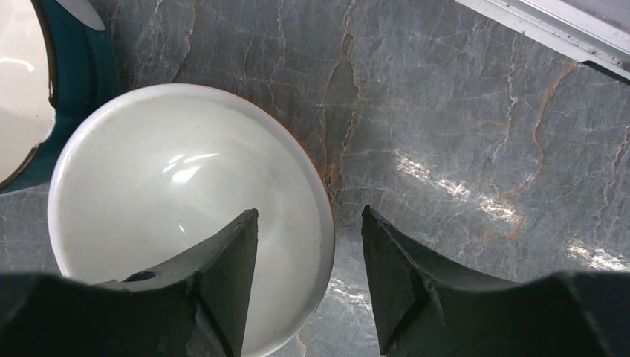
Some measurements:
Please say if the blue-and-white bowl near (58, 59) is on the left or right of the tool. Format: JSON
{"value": "left"}
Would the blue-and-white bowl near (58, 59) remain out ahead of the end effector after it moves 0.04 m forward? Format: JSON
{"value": false}
